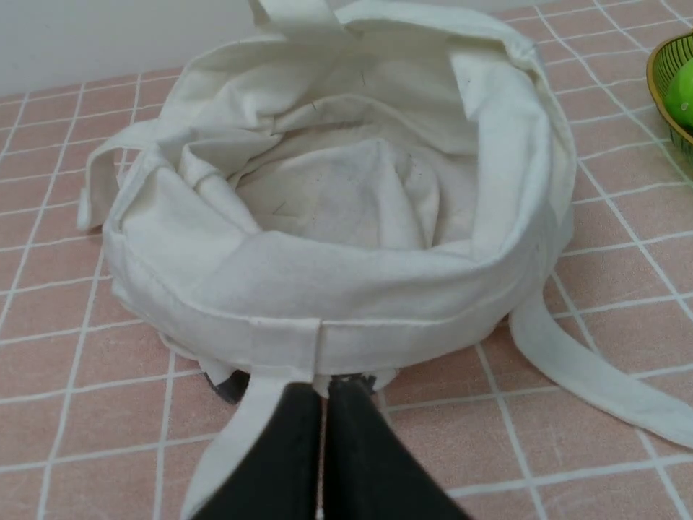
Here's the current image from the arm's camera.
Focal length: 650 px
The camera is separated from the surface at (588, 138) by 41.5 cm.
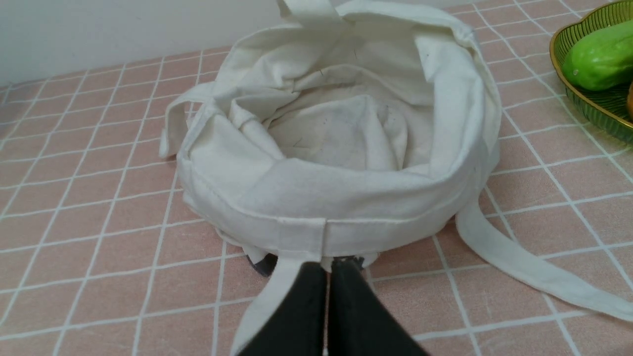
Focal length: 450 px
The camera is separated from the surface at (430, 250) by 29.0 cm.
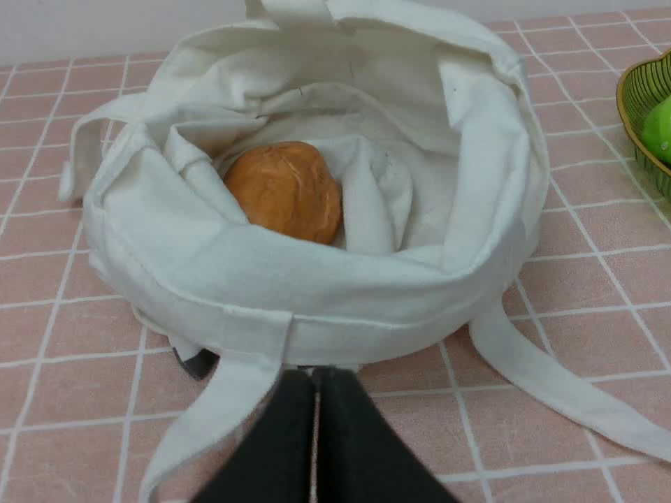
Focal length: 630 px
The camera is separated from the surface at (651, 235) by 35.6 cm.
